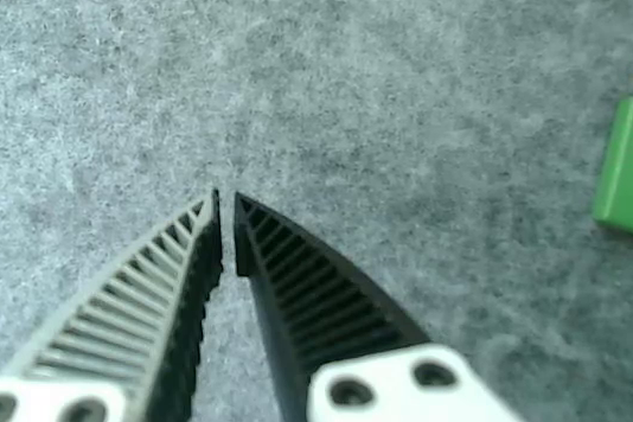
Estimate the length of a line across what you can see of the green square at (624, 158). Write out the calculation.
Physical size ≈ 3.4 cm
Edge pixels: (624, 100), (624, 230)
Apparent size = 230 - 100 = 130 px
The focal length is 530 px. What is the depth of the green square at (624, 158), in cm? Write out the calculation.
Depth = focal length * physical size / apparent size = 530 * 3.4 / 130 = 13.9 cm
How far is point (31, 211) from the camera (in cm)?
16.3
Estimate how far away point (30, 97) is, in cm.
16.8
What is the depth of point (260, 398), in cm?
14.5
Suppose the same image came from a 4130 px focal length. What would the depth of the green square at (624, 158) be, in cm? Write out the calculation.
Depth = focal length * physical size / apparent size = 4130 * 3.4 / 130 = 108.0 cm
